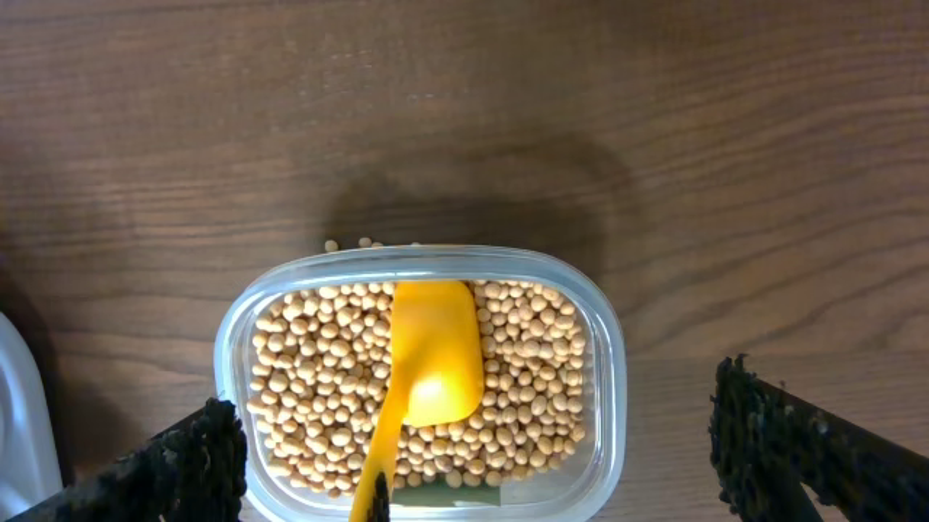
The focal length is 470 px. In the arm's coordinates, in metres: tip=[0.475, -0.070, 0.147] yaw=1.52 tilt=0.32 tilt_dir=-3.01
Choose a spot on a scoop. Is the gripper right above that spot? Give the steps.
Scoop: pixel (437, 363)
Where the gripper would land: (475, 313)
Gap right in the picture: about -0.013 m
Gap up in the picture: about -0.015 m
Picture right, in the arm's axes = (cos(yaw), sin(yaw)) = (cos(1.52), sin(1.52)) = (0.051, 0.999)
Picture up, in the arm's axes = (-sin(yaw), cos(yaw)) = (-0.999, 0.051)
Move = gap right * picture right + gap up * picture up = -0.013 * (0.051, 0.999) + (-0.015) * (-0.999, 0.051) = (0.014, -0.014) m
Target = tip + move = (0.475, -0.070) + (0.014, -0.014) = (0.489, -0.084) m
Distance to move = sqrt(0.014^2 + (-0.014)^2) = 0.01980 m
Lined up (within 0.02 m)? 0.01980 < 0.02, so yes
